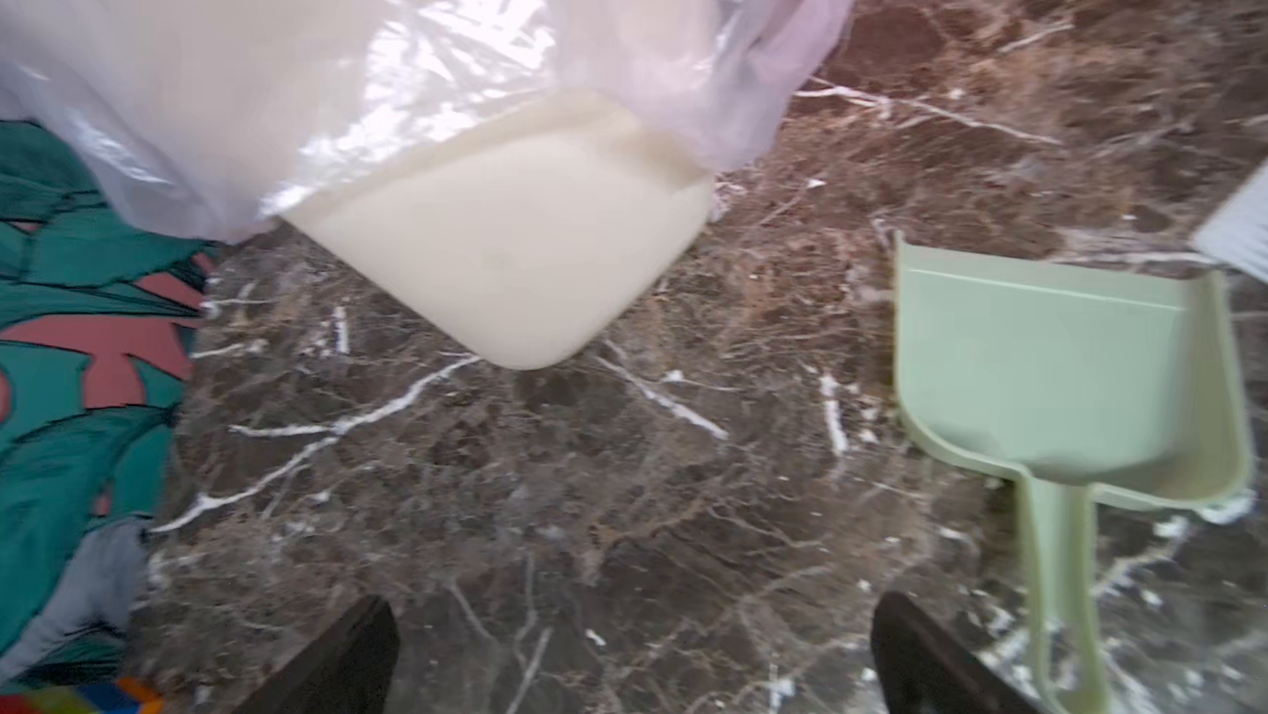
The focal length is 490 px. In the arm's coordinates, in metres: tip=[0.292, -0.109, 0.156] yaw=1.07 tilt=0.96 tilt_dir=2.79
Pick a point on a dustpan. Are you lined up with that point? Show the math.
Dustpan: at (1069, 372)
Going straight down, the gripper lands at: (691, 616)
Error right in the picture ≈ 0.181 m
Error up in the picture ≈ 0.091 m
Picture right, in the arm's axes = (cos(yaw), sin(yaw)) = (cos(1.07), sin(1.07)) = (0.480, 0.877)
Picture up, in the arm's axes = (-sin(yaw), cos(yaw)) = (-0.877, 0.480)
Move = error right · picture right + error up · picture up = 0.181 · (0.480, 0.877) + 0.091 · (-0.877, 0.480) = (0.007, 0.202) m
New position = tip + move = (0.292, -0.109) + (0.007, 0.202) = (0.299, 0.093) m
Distance to move = √(0.007² + 0.202²) = 0.202 m
Lined up (within 0.02 m)? 0.202 ≥ 0.02, so no
